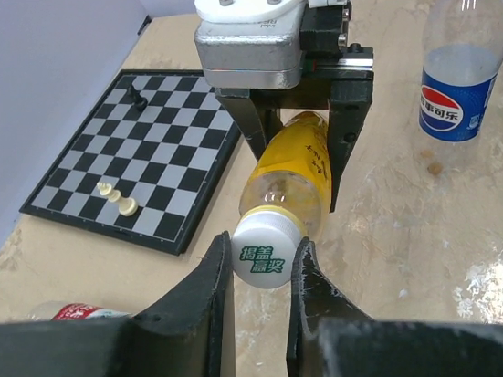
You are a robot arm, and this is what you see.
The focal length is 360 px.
To pick up the yellow bottle, how wide is it across (centimetres)? Just the number. Answer: 4.4
Report the depth value at the white cap @ (x=267, y=237). (Unit: centimetres) Just the number. Answer: 14.0
How far off is the yellow bottle from whoever took this picture (centimetres)? Just the number. Answer: 16.6
